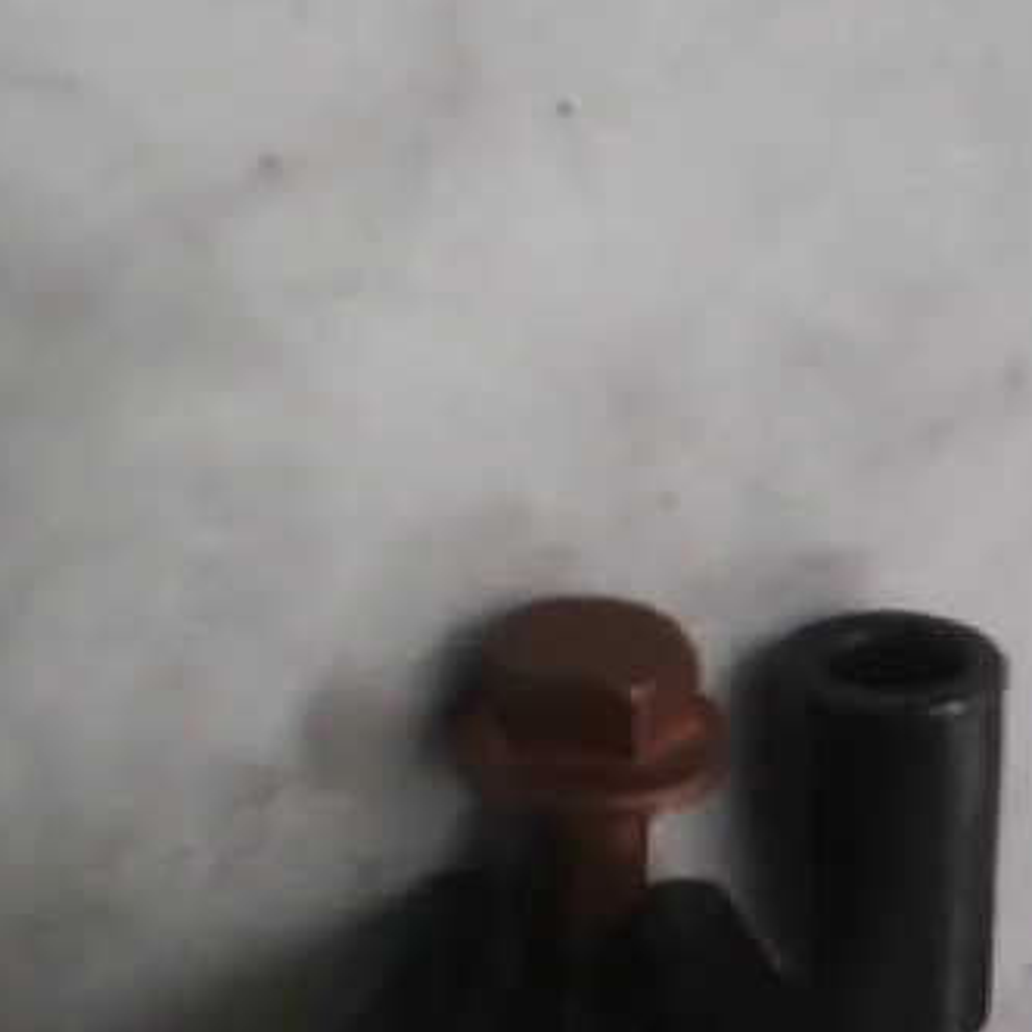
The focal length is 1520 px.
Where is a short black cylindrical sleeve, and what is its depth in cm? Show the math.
Pixel: (890, 825)
Endpoints: (784, 836), (996, 836)
Size in pixels = 996 - 784 = 212 px
True size ≈ 1.6 cm
Depth = focal length * true size / size in pixels = 1520 * 1.6 / 212 = 11.5 cm
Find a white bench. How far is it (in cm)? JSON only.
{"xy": [54, 268], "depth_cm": 8.6}
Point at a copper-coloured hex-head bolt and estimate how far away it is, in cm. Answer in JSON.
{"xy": [576, 713], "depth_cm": 10.0}
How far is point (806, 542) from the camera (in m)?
0.115
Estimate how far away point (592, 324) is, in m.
0.102
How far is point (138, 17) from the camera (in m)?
0.084
